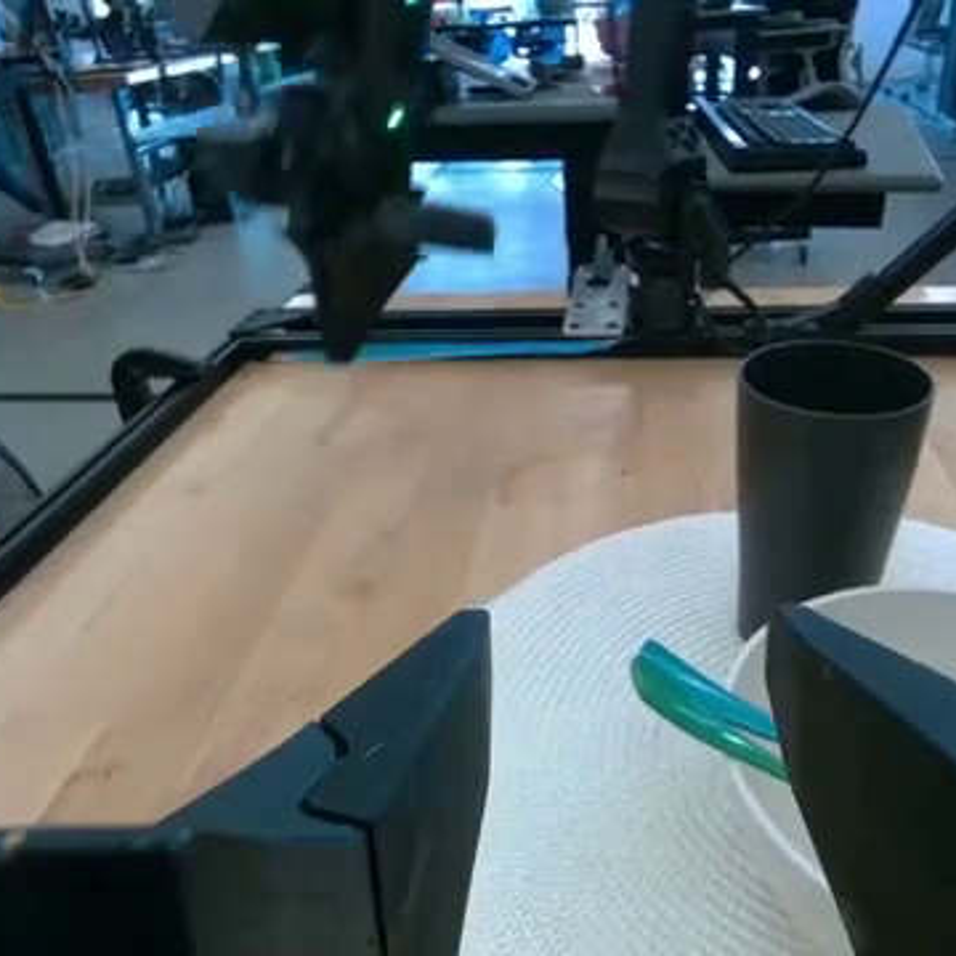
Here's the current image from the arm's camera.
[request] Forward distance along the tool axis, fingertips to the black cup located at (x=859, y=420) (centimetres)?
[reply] approximately 20.8 centimetres
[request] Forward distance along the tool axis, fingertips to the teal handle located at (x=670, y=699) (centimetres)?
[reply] approximately 11.8 centimetres
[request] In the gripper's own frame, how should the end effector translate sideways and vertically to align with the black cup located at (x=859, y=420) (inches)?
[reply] 4.1 inches to the right / 1.1 inches down
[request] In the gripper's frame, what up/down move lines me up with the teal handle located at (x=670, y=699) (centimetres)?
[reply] 8.8 centimetres down
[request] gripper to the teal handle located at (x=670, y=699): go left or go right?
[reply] right
